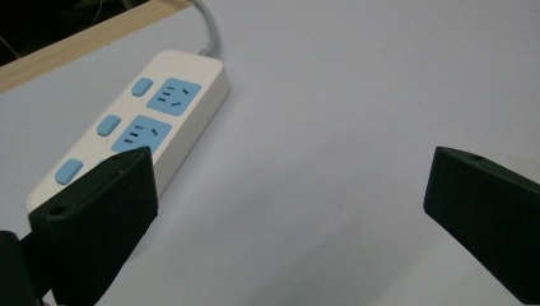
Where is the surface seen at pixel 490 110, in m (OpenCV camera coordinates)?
(0.171, -0.033, 0.212)

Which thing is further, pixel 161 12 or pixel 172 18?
pixel 161 12

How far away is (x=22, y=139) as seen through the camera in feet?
0.82

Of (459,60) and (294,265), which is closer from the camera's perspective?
(294,265)

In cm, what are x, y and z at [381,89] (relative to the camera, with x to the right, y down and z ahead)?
(9.4, -5.4, 23.4)

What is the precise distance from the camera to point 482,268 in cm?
15.7

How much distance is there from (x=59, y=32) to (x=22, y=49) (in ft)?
0.62

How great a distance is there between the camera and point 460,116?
0.696ft

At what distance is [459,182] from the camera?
3.15 inches

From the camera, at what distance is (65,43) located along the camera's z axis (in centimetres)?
36.4

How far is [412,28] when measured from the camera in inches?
10.70

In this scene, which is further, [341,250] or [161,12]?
[161,12]

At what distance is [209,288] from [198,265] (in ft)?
0.05

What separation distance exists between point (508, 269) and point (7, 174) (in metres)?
0.32

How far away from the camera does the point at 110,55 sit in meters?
0.30

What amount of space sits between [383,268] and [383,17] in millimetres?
248

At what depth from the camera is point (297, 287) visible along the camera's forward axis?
0.530ft

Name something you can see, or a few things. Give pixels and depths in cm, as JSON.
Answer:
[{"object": "power strip", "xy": [136, 120], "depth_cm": 20.6}]
